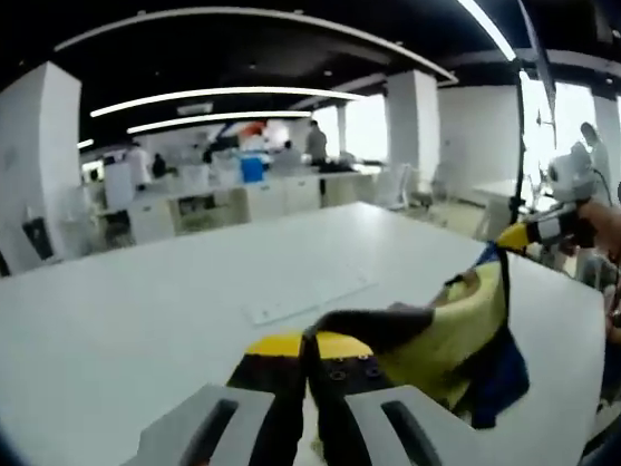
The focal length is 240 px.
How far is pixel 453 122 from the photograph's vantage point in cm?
380.8

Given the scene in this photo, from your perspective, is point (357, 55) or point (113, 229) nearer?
point (113, 229)

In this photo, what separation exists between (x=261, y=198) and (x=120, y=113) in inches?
189.60

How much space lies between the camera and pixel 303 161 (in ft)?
14.390

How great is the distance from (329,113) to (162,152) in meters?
4.670

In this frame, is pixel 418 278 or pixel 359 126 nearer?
pixel 418 278

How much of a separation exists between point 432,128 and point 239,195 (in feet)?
11.921

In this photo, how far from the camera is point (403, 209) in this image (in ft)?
8.588

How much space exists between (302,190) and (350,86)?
12.691 feet

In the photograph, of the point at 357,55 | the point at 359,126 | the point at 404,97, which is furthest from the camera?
the point at 359,126

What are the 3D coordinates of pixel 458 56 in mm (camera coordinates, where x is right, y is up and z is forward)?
(2564, 3015, 2588)

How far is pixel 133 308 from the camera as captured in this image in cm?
40.1

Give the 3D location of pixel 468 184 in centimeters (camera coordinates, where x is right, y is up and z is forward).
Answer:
(306.2, 92.9, 377.3)

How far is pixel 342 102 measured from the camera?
5540mm

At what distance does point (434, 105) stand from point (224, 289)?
15.702 ft

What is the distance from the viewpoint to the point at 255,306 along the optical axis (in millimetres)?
442

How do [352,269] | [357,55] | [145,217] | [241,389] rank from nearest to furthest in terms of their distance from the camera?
1. [241,389]
2. [352,269]
3. [145,217]
4. [357,55]

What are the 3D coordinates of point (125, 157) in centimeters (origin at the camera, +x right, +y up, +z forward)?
(-332.1, 135.1, 313.9)

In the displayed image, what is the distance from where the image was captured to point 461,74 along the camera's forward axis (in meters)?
3.262

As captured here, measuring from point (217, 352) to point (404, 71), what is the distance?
189.41 inches

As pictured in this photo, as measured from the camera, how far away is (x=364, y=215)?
100.9 centimetres

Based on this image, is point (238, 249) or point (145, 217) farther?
point (145, 217)

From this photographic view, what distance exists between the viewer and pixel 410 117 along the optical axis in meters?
3.641
